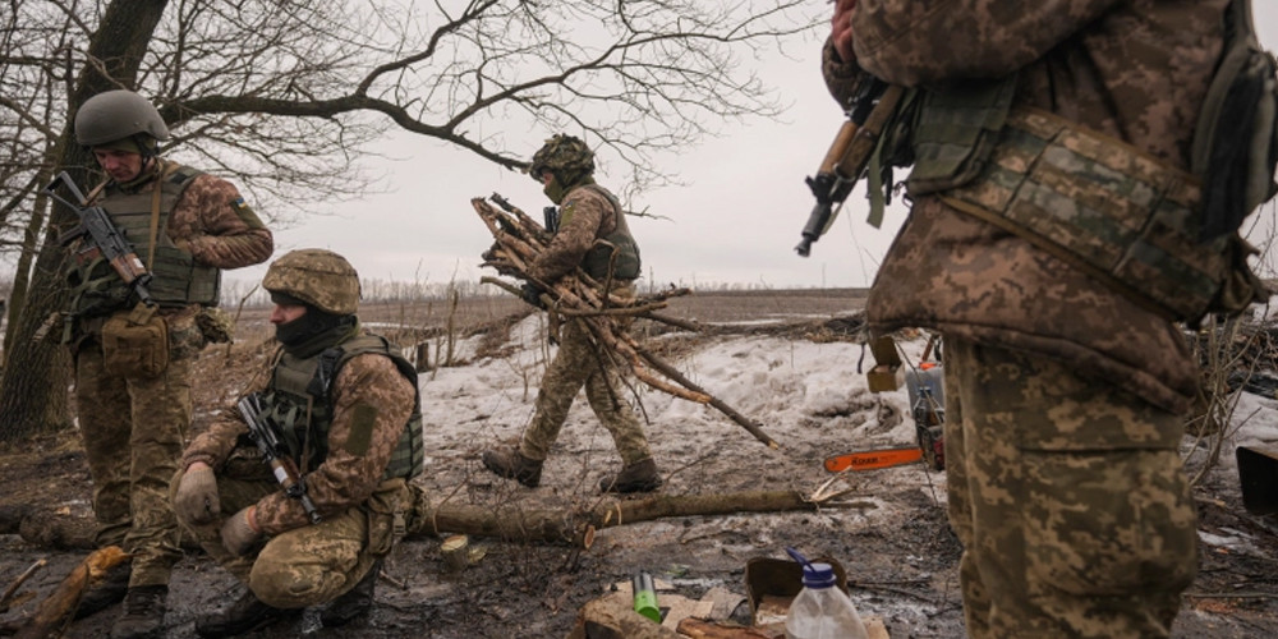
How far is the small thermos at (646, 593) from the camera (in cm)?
264.5
